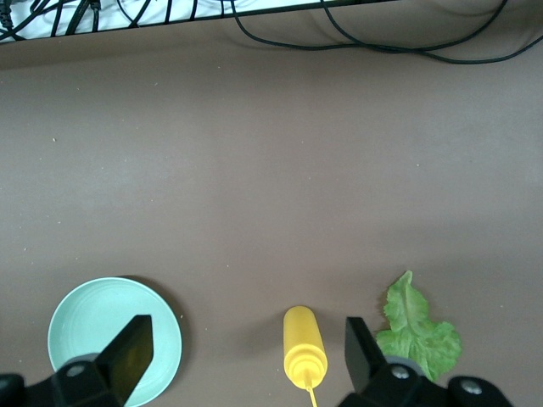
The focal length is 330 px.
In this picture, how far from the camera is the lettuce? ~47.5 cm.
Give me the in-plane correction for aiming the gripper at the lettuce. Right: 22.4 cm and down: 15.3 cm.
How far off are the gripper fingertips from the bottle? ~22.2 cm.
